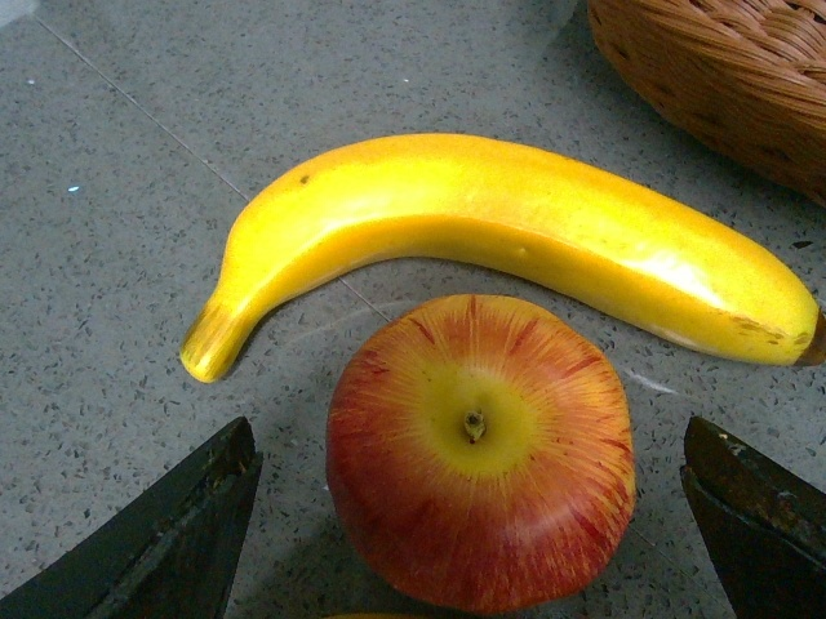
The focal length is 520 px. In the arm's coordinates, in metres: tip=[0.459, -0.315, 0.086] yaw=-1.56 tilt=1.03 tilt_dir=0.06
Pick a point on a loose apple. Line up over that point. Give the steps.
Loose apple: at (478, 453)
Spot straight below the gripper: (458, 425)
Error right in the picture: about 0.004 m
Error up in the picture: about -0.006 m
Picture right, in the arm's axes = (cos(yaw), sin(yaw)) = (cos(-1.56), sin(-1.56)) = (0.011, -1.000)
Picture up, in the arm's axes = (-sin(yaw), cos(yaw)) = (1.000, 0.011)
Move = error right * picture right + error up * picture up = 0.004 * (0.011, -1.000) + (-0.006) * (1.000, 0.011) = (-0.006, -0.004) m
Goal = tip + move = (0.459, -0.315) + (-0.006, -0.004) = (0.453, -0.319) m
Length of the move = sqrt((-0.006)^2 + (-0.004)^2) = 0.007 m
Lined up to begin with (within 0.02 m)? 0.007 < 0.02, so yes
